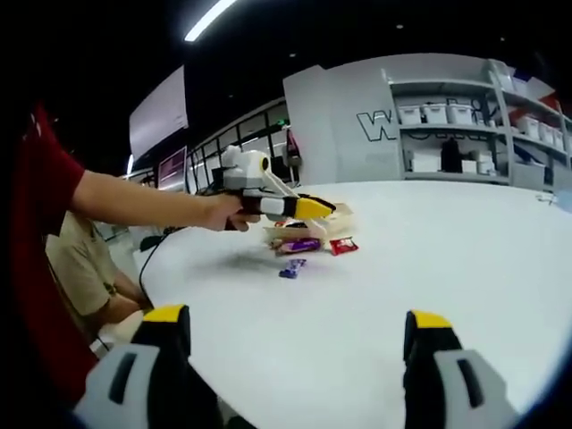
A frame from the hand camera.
Q1. Compute the depth of the purple packet at [300, 244] in camera coordinates. Write numbers in words.
A1. Thirty-two centimetres

Q2. What's the depth to the red packet at [343, 245]? Write numbers in words.
A2. Thirty-two centimetres

Q3. Tell me how far into the scene pixel [202, 142] sits, measured from the camera. Write numbers in words.
A3. Four hundred sixty-four centimetres

Q4. Say whether pixel [189, 268] sits closer to the lens than pixel [407, 155] does.
A4. Yes

Q5. Estimate the distance between the camera and pixel [174, 341]. Write numbers in words.
A5. Six centimetres

